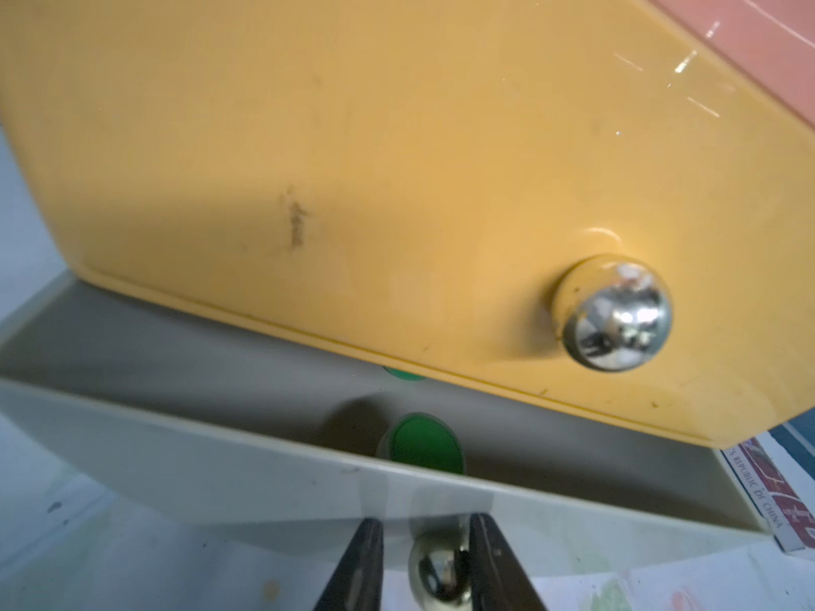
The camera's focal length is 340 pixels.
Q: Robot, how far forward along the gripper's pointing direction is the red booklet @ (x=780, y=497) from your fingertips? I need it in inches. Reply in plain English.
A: The remaining forward travel before the fingers are even with the red booklet @ (x=780, y=497) is 5.3 in.
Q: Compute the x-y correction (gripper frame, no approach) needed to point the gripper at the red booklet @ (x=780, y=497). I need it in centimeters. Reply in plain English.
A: In the gripper's frame, pointing the fingers straight at the red booklet @ (x=780, y=497) calls for a shift of 30.1 cm to the right and 16.3 cm down.
